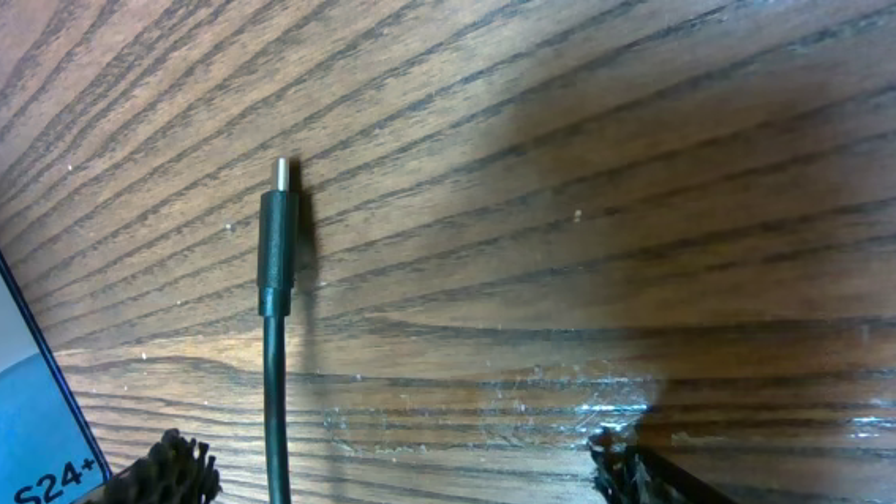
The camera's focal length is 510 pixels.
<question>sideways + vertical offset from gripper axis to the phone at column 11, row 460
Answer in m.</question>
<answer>Left 0.136m; down 0.053m.</answer>
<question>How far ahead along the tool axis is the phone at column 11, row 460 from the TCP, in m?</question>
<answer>About 0.056m.</answer>
